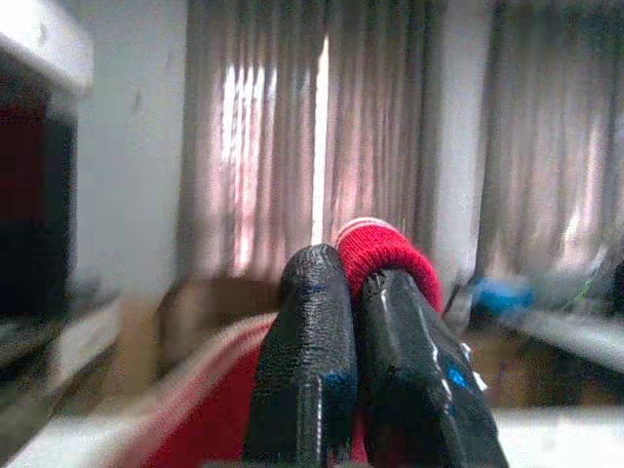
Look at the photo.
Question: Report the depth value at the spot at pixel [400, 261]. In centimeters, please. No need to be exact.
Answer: Looks like 8 cm.

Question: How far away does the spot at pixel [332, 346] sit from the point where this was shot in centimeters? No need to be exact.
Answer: 6 cm.

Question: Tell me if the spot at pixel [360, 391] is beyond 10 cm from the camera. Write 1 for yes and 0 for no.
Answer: 0

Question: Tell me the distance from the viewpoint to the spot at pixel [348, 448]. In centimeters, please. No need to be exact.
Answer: The camera is 6 cm from the spot at pixel [348, 448].

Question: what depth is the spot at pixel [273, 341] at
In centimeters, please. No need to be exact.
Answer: Maybe 7 cm.

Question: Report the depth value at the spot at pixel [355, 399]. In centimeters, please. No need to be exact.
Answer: Depth: 6 cm.

